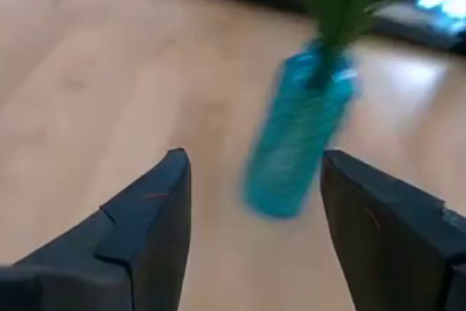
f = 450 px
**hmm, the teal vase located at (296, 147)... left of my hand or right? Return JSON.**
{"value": "right"}

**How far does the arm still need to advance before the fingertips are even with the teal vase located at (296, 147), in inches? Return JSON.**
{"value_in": 7.6}

